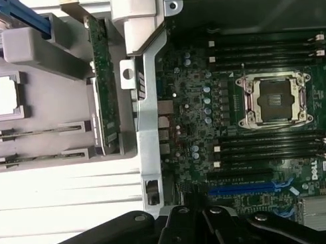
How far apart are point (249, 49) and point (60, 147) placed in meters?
0.292

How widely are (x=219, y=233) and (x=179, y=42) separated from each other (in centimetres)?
29.7

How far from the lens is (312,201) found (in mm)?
343

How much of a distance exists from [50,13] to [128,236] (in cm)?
32.2

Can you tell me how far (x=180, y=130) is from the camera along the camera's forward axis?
348mm

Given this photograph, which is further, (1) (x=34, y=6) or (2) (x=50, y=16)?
(1) (x=34, y=6)

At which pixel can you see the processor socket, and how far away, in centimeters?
[274, 100], 34.2 centimeters

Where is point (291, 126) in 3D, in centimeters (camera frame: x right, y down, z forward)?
(17.5, 0.6, 34.3)

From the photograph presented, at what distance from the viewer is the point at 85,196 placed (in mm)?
383

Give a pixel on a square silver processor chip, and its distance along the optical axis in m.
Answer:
[1, 95], 0.363 m

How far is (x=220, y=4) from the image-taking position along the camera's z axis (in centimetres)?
22.2

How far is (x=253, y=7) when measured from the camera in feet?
0.780

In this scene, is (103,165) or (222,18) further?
(103,165)

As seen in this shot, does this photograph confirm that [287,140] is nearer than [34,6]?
Yes

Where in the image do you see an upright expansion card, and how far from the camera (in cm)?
[101, 89], 29.8 cm

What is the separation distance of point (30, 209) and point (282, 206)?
355mm

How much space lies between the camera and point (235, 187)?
35.3 cm

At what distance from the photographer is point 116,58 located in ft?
1.199

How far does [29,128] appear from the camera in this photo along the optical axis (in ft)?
1.232

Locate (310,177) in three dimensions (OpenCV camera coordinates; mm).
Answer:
(203, 77, 348)
